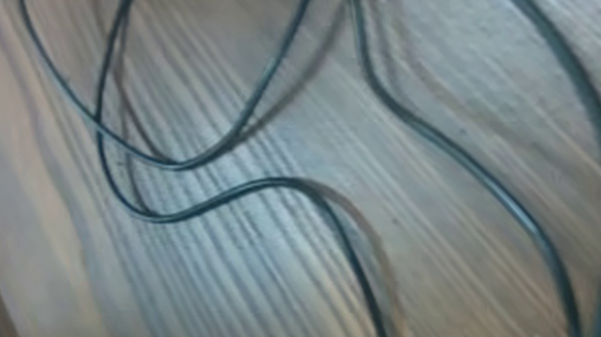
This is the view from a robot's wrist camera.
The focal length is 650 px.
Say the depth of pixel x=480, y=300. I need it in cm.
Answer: 18.5 centimeters
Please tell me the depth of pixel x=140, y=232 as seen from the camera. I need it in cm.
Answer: 29.2 centimeters
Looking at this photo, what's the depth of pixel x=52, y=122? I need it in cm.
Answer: 34.3 centimeters
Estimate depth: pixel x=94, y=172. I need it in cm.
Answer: 31.6 centimeters
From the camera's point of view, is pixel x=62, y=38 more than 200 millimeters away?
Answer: Yes
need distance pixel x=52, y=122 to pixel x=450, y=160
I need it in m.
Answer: 0.228 meters
